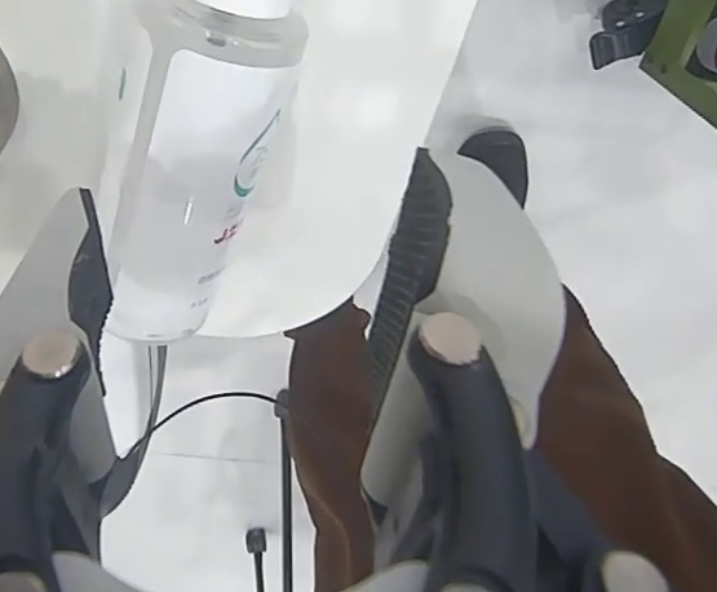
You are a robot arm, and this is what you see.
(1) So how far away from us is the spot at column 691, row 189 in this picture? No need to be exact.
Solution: 103 cm
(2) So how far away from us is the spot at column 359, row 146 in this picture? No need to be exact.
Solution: 18 cm
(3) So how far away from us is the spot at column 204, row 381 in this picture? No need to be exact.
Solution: 115 cm
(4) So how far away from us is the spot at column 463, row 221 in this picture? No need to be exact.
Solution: 11 cm
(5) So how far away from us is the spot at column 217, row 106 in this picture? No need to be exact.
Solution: 12 cm
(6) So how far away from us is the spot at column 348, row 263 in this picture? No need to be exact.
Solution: 21 cm
